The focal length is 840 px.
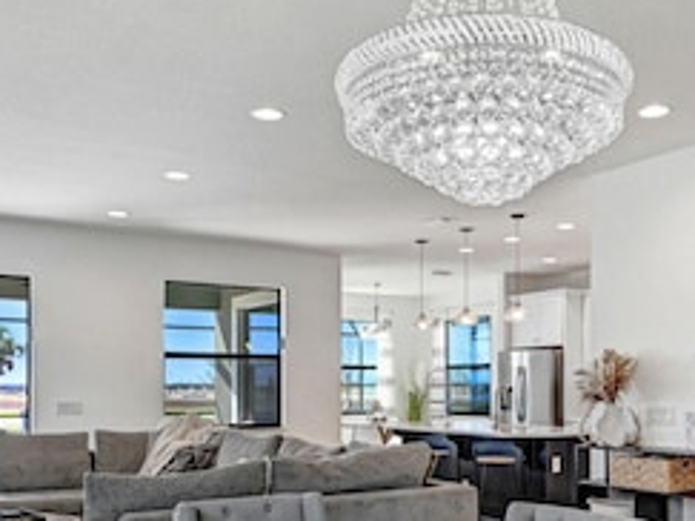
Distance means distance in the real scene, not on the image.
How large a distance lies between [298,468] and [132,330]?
4417 mm

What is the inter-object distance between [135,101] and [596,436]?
130 inches

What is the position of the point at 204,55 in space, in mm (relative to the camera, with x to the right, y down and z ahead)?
(-603, -865, 3932)

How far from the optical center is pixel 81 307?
25.8 feet

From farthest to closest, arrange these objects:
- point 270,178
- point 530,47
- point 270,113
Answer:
point 270,178 > point 270,113 > point 530,47

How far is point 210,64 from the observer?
13.2 feet

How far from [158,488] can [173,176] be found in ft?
9.24

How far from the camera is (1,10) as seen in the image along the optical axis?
3552 mm

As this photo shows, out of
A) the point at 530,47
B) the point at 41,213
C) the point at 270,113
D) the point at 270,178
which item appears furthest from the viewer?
the point at 41,213

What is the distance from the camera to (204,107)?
4620 mm

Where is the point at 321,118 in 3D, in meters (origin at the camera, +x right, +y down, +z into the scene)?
(-0.11, -0.74, 4.75)

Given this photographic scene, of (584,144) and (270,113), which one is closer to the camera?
(584,144)

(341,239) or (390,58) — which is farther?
(341,239)

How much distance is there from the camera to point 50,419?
760 cm

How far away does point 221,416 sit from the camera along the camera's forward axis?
8544mm

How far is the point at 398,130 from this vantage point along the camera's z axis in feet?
7.24

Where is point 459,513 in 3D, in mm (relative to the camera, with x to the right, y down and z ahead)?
(602, 1357, 4279)

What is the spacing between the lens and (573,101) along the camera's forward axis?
2.05 metres

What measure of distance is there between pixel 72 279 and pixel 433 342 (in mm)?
5841

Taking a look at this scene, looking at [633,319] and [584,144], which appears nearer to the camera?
[584,144]

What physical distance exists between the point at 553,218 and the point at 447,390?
492 centimetres

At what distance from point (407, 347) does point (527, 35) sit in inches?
428

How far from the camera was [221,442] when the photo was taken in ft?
19.0
